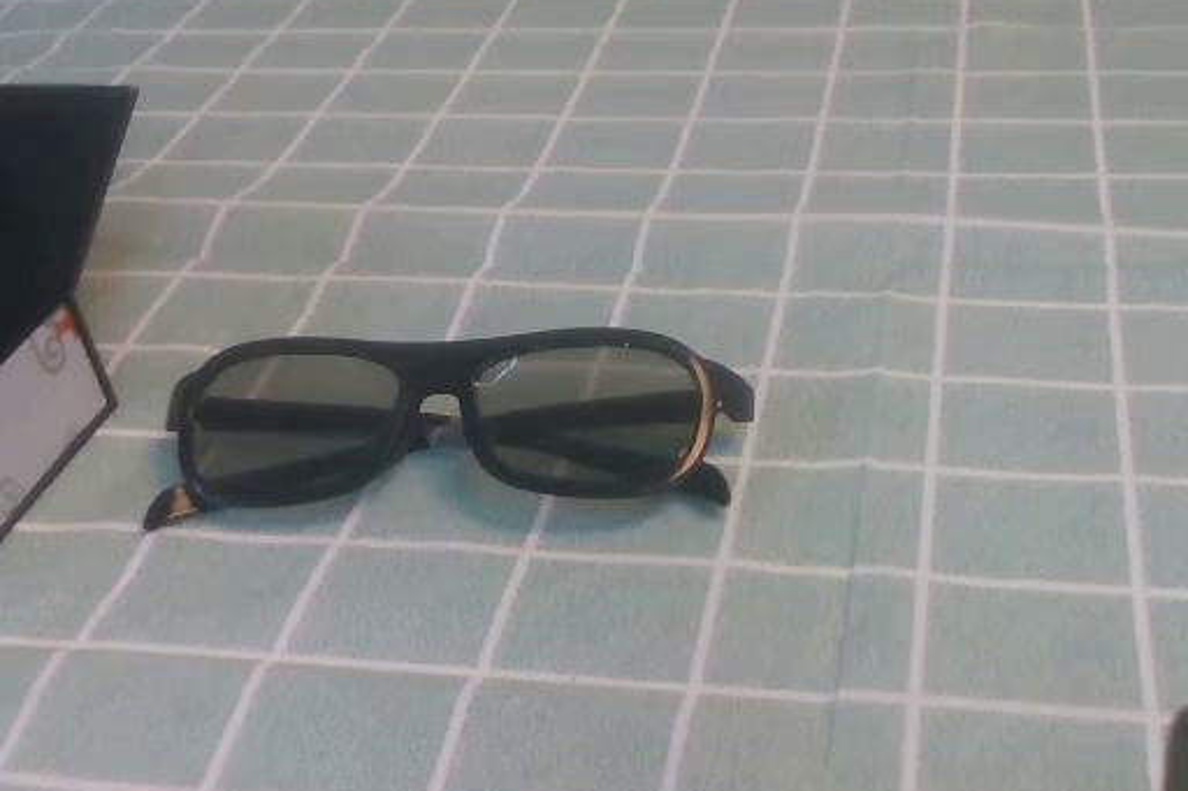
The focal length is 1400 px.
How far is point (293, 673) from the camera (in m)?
0.324
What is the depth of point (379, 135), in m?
0.531
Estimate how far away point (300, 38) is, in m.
0.606
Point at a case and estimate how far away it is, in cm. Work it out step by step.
Pixel: (45, 249)
Edges: (69, 84), (69, 462)
Span in pixels = 462 - 84 = 378 px
Real span ~ 10.3 cm
Depth = focal length * real span / span in pixels = 1400 * 10.3 / 378 = 38.1 cm
